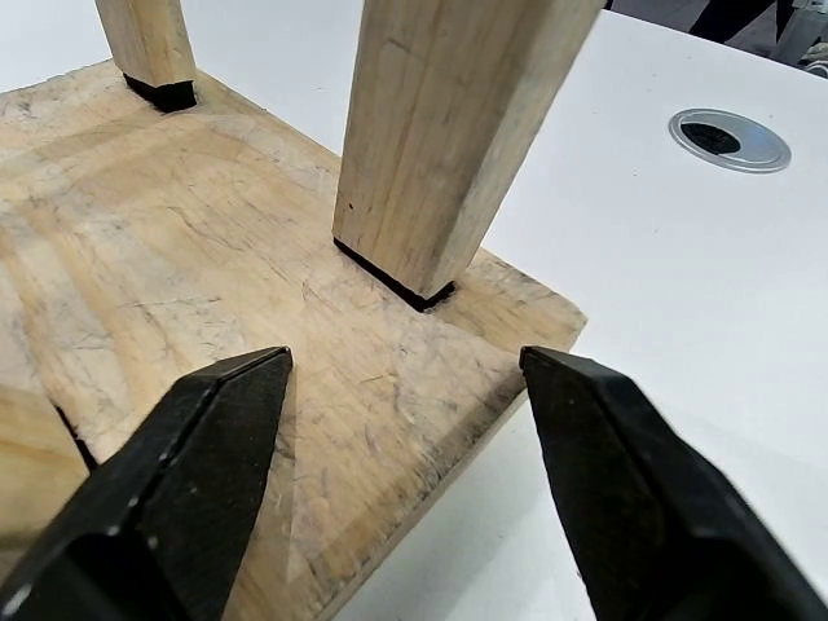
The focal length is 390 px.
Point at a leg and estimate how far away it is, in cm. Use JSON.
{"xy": [458, 78], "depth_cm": 7.0}
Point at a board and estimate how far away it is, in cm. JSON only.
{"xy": [168, 249], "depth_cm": 12.3}
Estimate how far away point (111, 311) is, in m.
0.109
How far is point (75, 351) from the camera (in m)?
0.102
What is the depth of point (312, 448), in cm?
9.1
